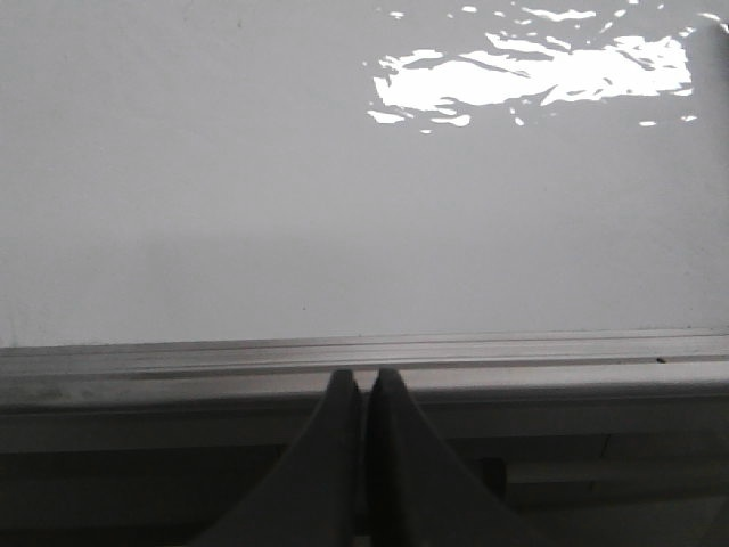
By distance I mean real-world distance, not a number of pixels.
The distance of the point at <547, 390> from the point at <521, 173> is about 7 cm.
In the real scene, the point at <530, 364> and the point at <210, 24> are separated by 16 cm, point to point.
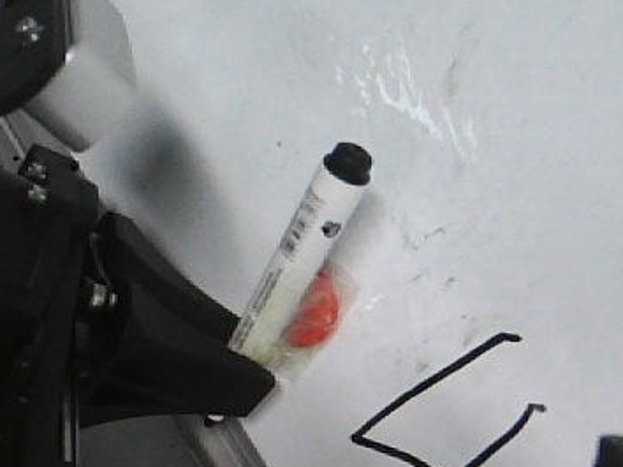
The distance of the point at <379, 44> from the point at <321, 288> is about 9 cm.
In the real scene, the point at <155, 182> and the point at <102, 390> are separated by 12 cm, point to point.
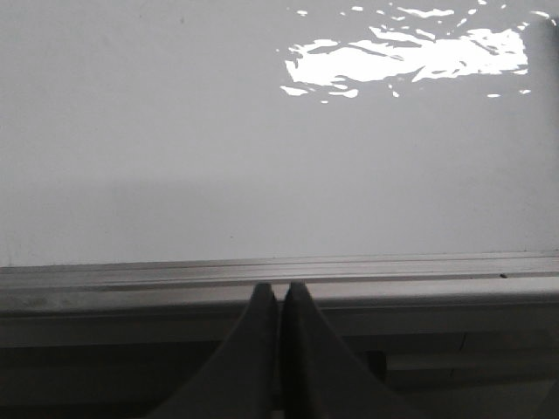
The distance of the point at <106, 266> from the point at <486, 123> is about 18 cm.
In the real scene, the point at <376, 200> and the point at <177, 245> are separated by 9 cm, point to point.
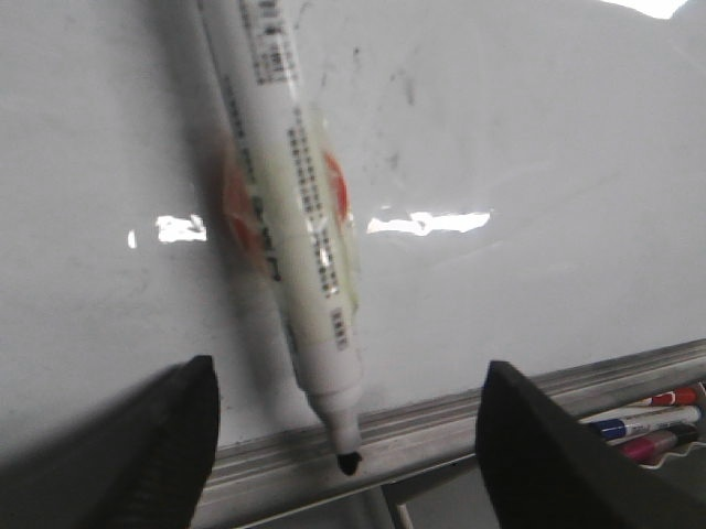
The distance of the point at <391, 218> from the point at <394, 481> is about 8 cm.
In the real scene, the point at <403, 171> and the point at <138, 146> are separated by 7 cm, point to point.
